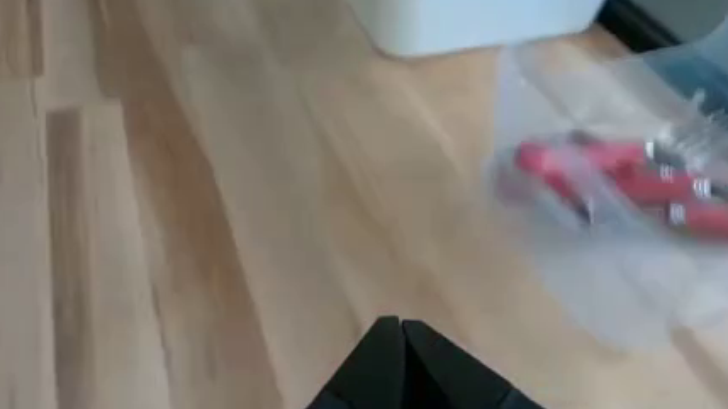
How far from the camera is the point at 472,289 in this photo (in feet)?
0.886

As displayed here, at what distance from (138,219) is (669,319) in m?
0.270

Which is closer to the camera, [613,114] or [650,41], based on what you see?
[613,114]

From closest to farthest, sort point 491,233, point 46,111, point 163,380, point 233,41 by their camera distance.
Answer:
point 163,380 < point 491,233 < point 46,111 < point 233,41

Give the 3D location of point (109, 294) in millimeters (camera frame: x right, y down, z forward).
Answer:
(-120, 42, 255)

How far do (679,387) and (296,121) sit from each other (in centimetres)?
24.9

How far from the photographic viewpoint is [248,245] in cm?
28.0

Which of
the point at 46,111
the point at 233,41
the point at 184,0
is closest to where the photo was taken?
the point at 46,111

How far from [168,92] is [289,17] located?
12.0 centimetres

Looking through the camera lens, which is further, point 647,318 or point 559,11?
point 559,11

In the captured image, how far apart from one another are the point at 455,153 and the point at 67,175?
0.222 meters

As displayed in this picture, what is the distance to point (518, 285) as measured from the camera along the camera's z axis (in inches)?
10.73

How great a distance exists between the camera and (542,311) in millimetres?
263

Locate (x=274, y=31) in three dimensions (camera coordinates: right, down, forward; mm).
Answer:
(-66, -126, 415)

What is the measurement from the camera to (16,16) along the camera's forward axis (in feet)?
1.344

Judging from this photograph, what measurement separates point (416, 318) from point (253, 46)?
241 millimetres

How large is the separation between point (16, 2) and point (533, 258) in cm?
41.8

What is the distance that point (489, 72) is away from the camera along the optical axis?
15.56 inches

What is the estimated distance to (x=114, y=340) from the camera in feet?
0.782

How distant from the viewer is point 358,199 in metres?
0.306

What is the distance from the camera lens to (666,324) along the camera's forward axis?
0.860ft

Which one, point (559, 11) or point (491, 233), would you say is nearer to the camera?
point (491, 233)

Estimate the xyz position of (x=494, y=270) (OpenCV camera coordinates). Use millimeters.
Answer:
(66, 34, 278)
